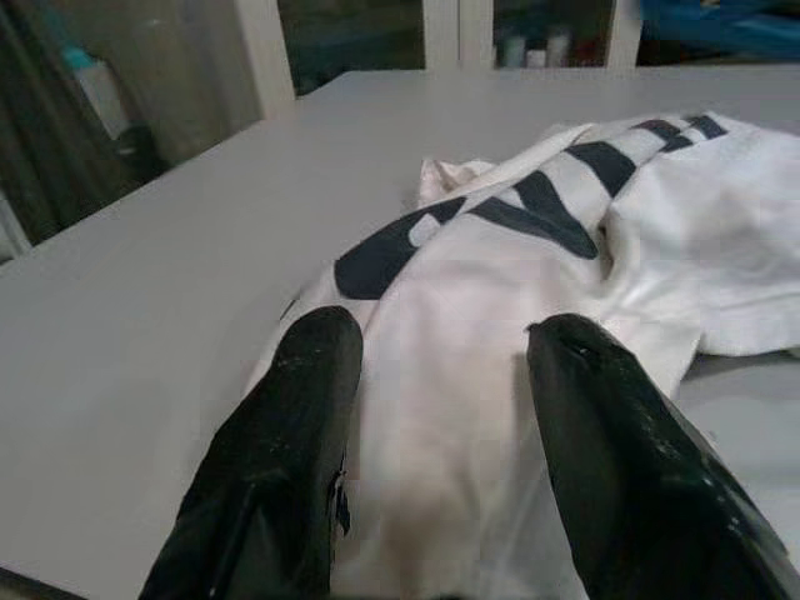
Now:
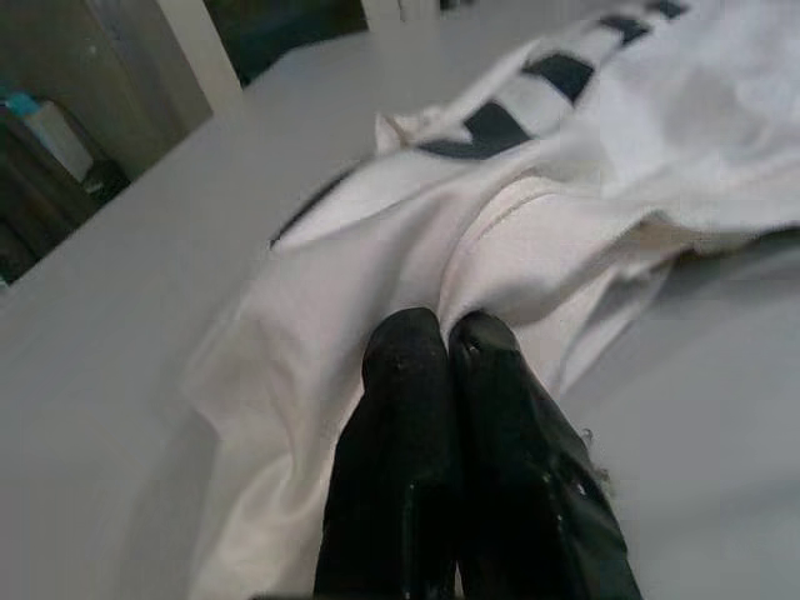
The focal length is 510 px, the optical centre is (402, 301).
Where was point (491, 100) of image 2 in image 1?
[538, 170]
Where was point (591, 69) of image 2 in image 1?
[633, 166]
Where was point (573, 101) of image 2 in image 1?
[612, 193]
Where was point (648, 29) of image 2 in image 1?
[688, 142]
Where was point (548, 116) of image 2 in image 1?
[588, 200]
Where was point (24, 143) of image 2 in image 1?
[73, 96]
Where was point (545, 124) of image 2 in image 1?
[585, 207]
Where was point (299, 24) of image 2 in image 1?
[360, 47]
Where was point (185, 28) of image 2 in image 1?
[254, 26]
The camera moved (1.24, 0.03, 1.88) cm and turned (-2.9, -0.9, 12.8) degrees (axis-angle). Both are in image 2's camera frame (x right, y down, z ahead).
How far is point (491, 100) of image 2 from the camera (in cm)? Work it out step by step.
Same point in image 1: (538, 170)
Lens distortion: small
Corrected for the turn = (538, 170) rotated by (2.9, 0.9, -12.8) degrees = (513, 113)
Parallax in x = 513 - 491 = 22 px
Pixels from centre = 513 - 402 = 111 px
Depth = (focal length * move right - pixels from centre * move ahead) / parallax = (510 * 1.24 - 111 * 1.88) / 22 = (632.4 - 208.68) / 22 = 423.72 / 22 = 19.3 cm
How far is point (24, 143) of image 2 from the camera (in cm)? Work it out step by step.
Same point in image 1: (73, 96)
Lens distortion: small
Corrected for the turn = (73, 96) rotated by (2.9, 0.9, -12.8) degrees = (38, 146)
Parallax in x = 38 - 24 = 14 px
Pixels from centre = 38 - 402 = -364 px
Depth = (focal length * move right - pixels from centre * move ahead) / parallax = (510 * 1.24 - (-364) * 1.88) / 14 = (632.4 - (-684.32)) / 14 = 1316.72 / 14 = 94.1 cm
